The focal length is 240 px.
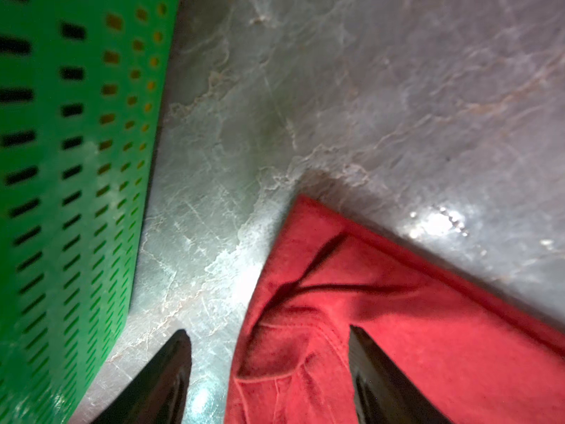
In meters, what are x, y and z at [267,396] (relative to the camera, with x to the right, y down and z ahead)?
(-0.009, 0.103, 0.143)

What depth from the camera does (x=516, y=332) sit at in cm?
10.7

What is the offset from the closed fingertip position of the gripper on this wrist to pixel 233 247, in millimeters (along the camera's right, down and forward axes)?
(-20, -32, 31)

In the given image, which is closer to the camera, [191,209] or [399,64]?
[399,64]

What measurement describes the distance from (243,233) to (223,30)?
83 millimetres

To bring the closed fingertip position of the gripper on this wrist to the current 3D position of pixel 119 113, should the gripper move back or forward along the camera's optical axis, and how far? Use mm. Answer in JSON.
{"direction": "back", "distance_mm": 24}

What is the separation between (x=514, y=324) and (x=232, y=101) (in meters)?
0.149

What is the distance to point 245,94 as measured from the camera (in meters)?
0.098

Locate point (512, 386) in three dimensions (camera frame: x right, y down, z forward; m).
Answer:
(0.101, 0.072, 0.114)

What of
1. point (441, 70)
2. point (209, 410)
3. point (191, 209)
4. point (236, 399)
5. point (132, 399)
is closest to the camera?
point (132, 399)

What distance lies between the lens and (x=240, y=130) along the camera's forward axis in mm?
104

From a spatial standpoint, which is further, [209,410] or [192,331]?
[209,410]

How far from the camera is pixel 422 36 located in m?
0.081

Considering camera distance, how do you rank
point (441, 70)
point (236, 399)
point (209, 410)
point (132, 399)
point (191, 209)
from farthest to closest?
point (209, 410) → point (236, 399) → point (191, 209) → point (441, 70) → point (132, 399)

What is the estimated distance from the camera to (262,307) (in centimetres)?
12.6

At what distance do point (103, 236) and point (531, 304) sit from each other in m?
0.176

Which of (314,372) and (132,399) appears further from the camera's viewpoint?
(314,372)

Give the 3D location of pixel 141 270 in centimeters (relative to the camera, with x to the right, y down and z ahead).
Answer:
(-9.2, 3.6, 14.9)

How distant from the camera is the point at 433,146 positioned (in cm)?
9.2

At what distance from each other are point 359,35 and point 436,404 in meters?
0.159

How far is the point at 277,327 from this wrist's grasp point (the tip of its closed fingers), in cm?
3.0

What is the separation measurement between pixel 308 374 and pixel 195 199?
112mm

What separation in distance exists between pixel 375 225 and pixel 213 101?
0.285ft

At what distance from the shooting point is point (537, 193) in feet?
0.300

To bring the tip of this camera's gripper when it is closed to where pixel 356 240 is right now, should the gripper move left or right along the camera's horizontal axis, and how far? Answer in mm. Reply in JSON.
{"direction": "right", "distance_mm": 39}

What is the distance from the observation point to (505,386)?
0.114 meters

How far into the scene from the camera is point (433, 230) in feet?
0.338
